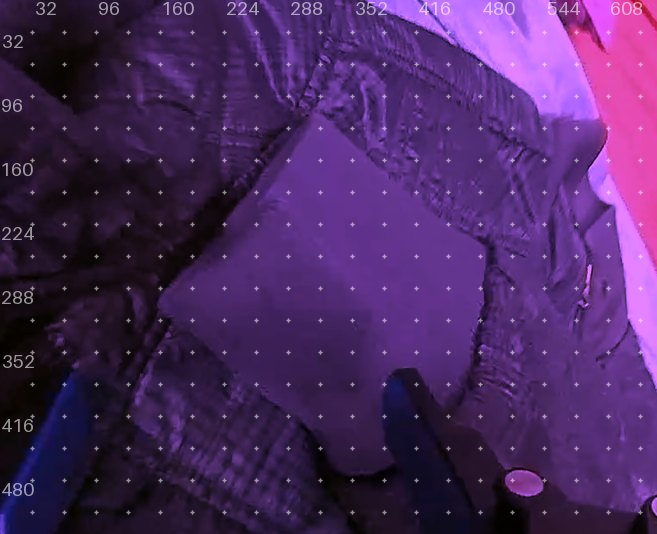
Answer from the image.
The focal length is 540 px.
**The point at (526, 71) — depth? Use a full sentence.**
From where the picture was taken, the point at (526, 71) is about 334 millimeters away.

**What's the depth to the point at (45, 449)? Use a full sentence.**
From where the picture was taken, the point at (45, 449) is about 72 millimeters away.

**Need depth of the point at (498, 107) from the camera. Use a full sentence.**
Looking through the camera, the point at (498, 107) is about 240 millimeters away.

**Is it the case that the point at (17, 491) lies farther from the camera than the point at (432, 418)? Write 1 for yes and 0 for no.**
0

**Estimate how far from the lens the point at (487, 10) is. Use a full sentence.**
The point at (487, 10) lies at roughly 307 millimeters from the camera.

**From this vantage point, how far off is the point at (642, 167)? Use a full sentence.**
The point at (642, 167) is at a depth of 545 millimeters.

